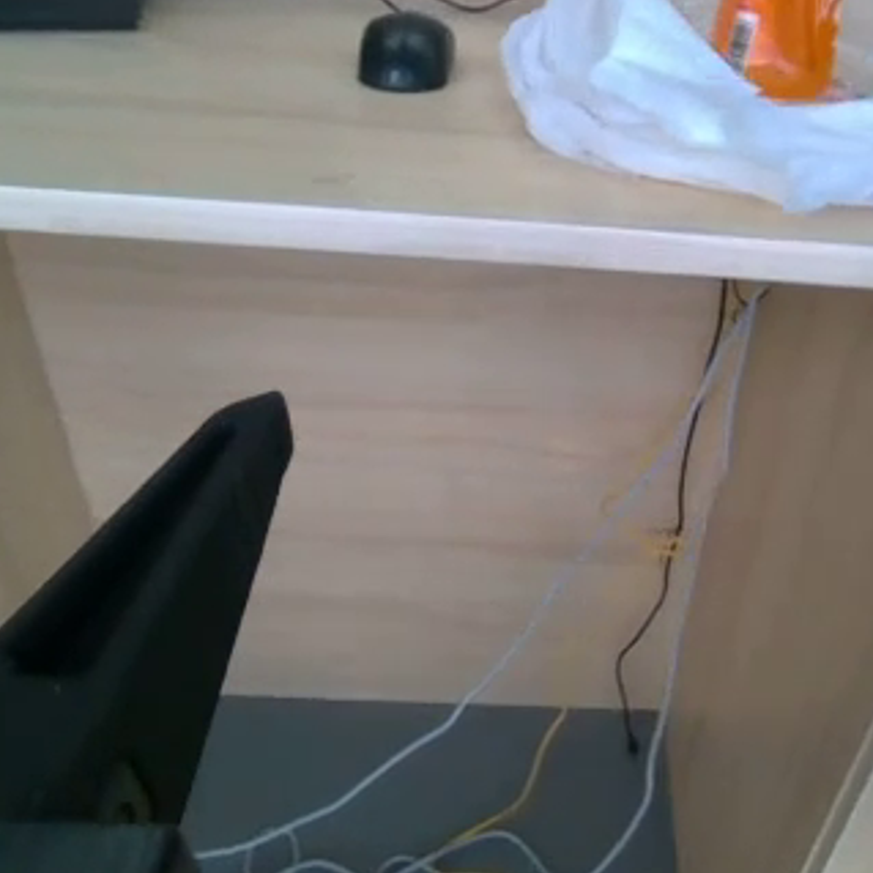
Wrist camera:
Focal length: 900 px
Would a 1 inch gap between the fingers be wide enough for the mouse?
No
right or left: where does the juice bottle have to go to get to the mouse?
Left
